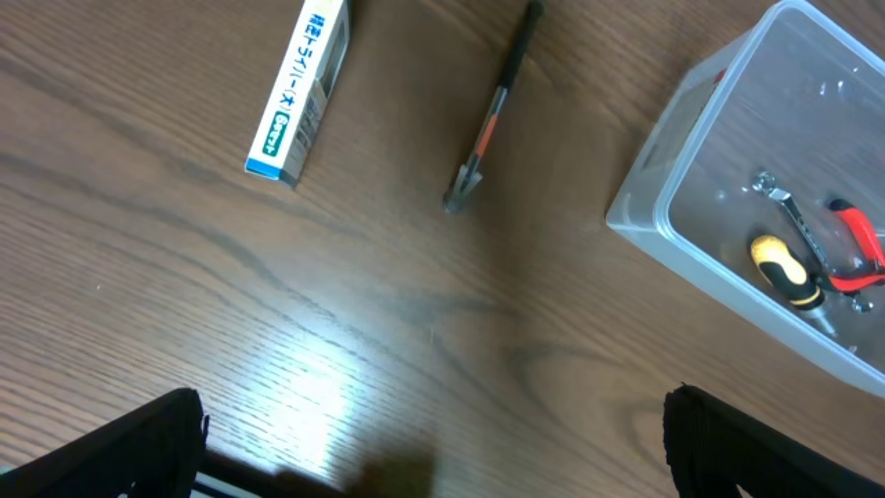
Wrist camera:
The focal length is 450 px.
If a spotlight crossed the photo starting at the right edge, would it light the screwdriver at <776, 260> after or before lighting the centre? before
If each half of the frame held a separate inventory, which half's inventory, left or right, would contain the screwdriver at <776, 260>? right
